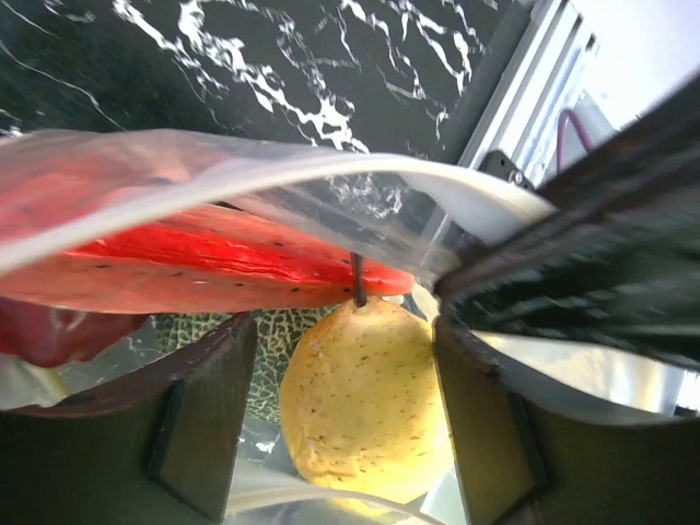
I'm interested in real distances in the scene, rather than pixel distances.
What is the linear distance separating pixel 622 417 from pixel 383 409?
9.0 centimetres

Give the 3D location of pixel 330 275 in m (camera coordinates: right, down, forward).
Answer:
(-0.007, 0.003, 0.142)

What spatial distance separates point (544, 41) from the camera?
0.45 m

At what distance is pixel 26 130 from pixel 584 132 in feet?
1.70

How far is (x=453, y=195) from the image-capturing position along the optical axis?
6.0cm

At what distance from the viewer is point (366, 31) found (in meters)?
0.35

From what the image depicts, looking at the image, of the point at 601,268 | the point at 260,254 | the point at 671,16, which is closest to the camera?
the point at 601,268

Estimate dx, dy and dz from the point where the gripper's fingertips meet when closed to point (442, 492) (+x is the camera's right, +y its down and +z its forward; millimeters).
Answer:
(88, 195, 252)

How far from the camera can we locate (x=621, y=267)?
5.4 cm

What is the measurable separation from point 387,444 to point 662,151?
0.12 meters

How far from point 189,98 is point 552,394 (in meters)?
0.28

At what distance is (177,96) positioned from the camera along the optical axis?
0.28 metres

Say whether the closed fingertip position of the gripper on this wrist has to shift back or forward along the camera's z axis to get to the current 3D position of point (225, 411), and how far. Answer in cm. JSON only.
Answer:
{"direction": "back", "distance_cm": 3.8}

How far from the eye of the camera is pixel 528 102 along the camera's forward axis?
0.44 m

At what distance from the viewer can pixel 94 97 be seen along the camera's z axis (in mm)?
256

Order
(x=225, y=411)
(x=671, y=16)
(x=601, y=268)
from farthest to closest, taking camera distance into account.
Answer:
(x=671, y=16)
(x=225, y=411)
(x=601, y=268)

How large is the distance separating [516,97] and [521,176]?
3.23 inches

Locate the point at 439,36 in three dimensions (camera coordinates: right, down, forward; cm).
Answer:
(7.9, -20.8, 38.3)

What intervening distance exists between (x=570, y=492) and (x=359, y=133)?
1.048ft

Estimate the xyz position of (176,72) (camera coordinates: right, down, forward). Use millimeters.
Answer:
(-115, -127, 278)

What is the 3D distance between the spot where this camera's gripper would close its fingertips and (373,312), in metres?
0.01

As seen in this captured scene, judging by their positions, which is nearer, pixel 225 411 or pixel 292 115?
pixel 225 411

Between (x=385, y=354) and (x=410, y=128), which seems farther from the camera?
(x=410, y=128)

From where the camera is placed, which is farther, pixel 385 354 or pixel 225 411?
pixel 385 354

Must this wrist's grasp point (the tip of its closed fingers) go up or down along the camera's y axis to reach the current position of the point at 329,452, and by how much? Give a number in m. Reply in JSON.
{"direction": "down", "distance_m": 0.044}

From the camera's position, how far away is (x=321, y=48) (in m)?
0.33

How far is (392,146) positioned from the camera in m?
0.36
